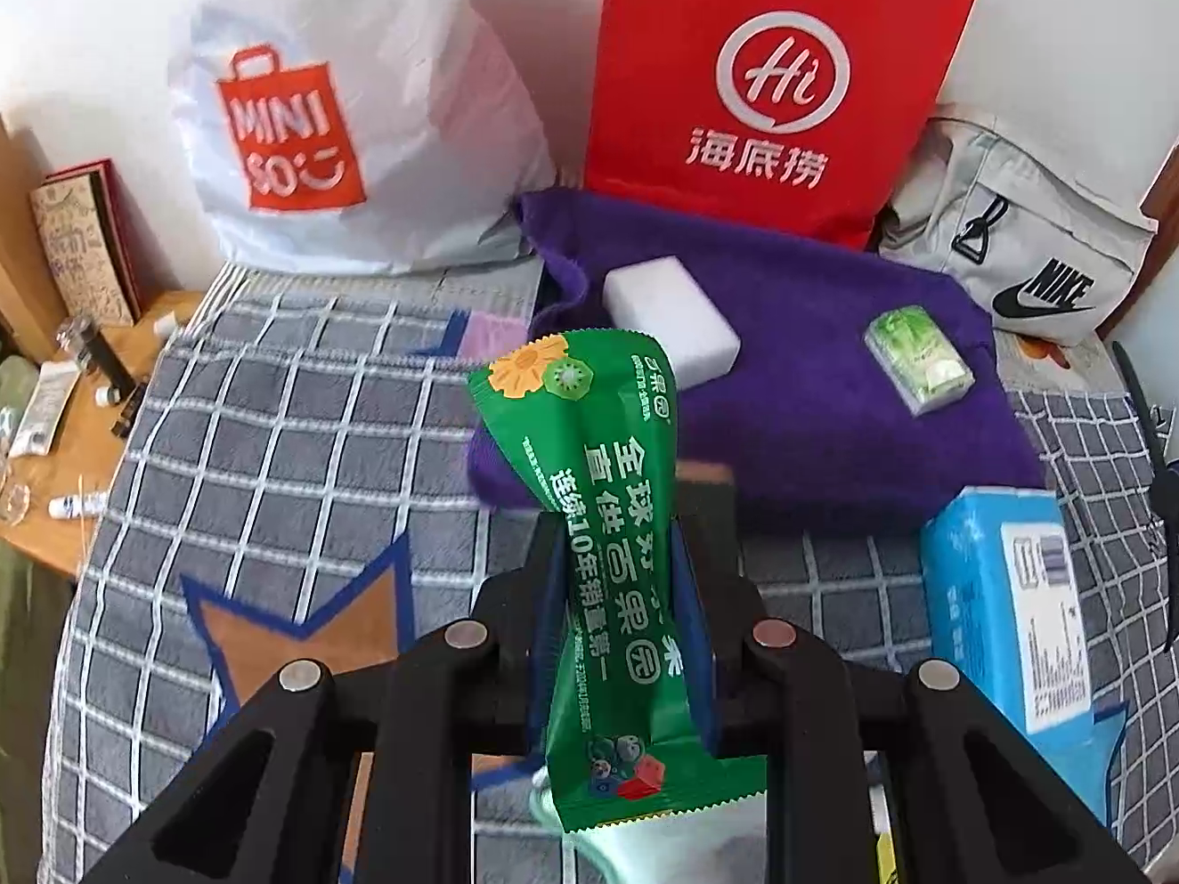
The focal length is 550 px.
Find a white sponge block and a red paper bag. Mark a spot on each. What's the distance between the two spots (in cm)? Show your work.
White sponge block: at (675, 317), depth ≈ 31.2 cm
Red paper bag: at (768, 59), depth ≈ 27.7 cm
Difference across the image ≈ 16.8 cm
Depth difference = 31.2 − 27.7 = 3.5 cm
Straight-line distance = √(difference across the image² + depth difference²) = √(16.8² + 3.5²) = 17.2 cm
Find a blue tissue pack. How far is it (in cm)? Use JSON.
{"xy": [1009, 620], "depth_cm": 20.2}
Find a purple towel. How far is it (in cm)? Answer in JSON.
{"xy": [804, 415], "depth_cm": 32.4}
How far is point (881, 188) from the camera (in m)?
0.348
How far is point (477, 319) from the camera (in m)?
0.335
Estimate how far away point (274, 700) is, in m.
0.057
